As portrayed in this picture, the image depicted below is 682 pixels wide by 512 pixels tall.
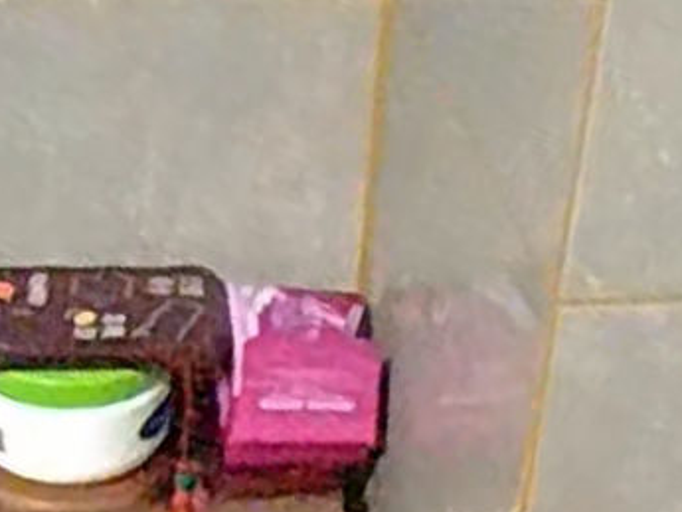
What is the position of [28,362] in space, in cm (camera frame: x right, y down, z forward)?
(-14.0, 4.8, 70.3)

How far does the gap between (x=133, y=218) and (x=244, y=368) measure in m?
0.099

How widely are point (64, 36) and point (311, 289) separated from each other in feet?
0.550

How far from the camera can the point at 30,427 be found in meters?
0.710

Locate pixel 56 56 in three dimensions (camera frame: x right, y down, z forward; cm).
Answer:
(-12.8, -9.0, 71.0)

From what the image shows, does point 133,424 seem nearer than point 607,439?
No

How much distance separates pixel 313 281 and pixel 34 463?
161mm

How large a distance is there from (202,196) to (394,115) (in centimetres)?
10.0

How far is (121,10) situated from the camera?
0.706 m

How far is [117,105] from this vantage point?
2.383 ft

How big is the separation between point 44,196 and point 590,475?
12.90 inches

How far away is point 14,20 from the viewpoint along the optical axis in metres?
0.697

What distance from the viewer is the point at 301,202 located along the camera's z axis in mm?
762

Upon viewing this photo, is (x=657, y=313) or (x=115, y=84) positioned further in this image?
(x=115, y=84)

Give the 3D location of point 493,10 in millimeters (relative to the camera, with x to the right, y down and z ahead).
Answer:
(68, -110, 708)

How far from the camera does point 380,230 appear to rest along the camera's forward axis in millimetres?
761

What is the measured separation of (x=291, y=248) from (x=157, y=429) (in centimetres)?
11.4

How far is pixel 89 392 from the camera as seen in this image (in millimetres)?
710

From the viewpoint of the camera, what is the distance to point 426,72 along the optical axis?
72.8 centimetres

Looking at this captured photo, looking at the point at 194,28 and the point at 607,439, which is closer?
the point at 607,439

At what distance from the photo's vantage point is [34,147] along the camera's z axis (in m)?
0.728
